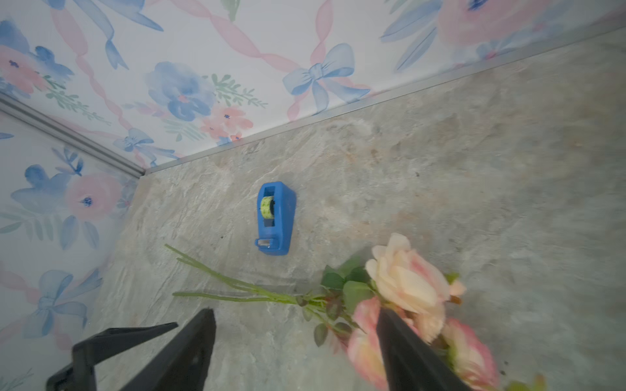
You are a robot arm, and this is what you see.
After swapping the positions of the bouquet and the blue dispenser in an editor, which side of the blue dispenser is the bouquet on, left or right?
A. right
B. left
Answer: B
Would the bouquet need a longer hook than the tape to pull it in to the camera?
A. no
B. yes
Answer: A
Which would survive longer if the image were gradually cropped from the left: the bouquet or the tape?
A. the bouquet
B. the tape
Answer: A
